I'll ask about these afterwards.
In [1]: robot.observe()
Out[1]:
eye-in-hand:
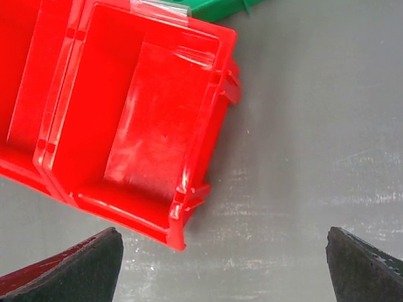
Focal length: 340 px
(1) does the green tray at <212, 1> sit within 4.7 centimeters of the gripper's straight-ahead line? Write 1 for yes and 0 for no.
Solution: 1
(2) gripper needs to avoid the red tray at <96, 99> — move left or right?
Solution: Right.
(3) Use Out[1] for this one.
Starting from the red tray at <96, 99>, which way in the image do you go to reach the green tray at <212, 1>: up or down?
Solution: Up.
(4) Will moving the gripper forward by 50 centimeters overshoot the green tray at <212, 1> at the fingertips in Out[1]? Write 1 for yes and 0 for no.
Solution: 1
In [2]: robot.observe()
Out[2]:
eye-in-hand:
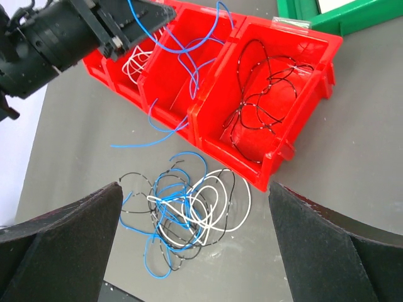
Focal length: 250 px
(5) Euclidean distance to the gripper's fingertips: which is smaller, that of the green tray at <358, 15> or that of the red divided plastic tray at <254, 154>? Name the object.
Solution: The red divided plastic tray.
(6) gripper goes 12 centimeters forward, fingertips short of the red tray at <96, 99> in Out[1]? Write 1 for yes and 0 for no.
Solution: 1
